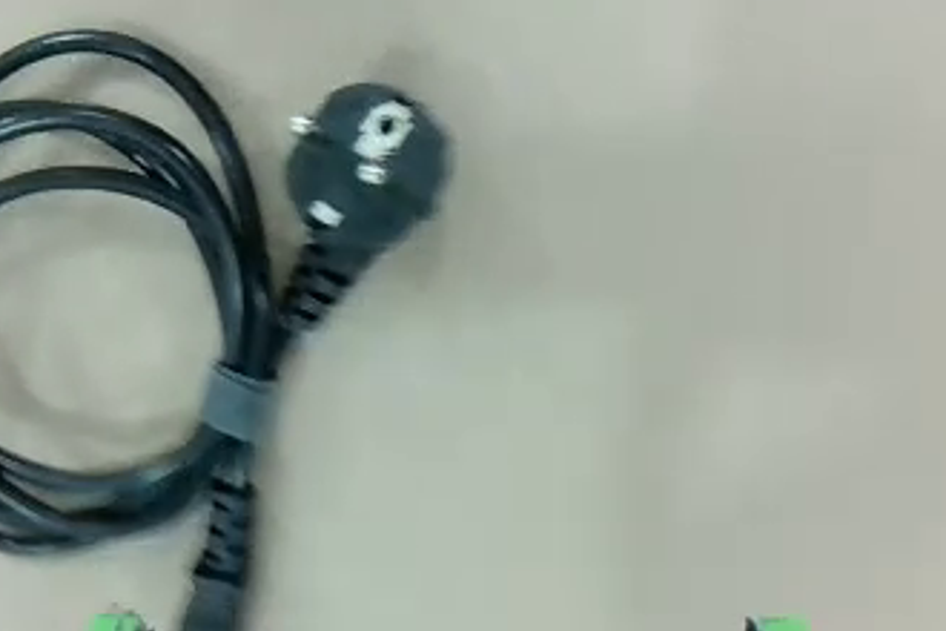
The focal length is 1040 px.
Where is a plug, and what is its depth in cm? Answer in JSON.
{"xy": [368, 164], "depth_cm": 22.0}
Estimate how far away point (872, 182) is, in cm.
23.6
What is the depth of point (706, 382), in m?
0.252
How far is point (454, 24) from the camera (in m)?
0.242
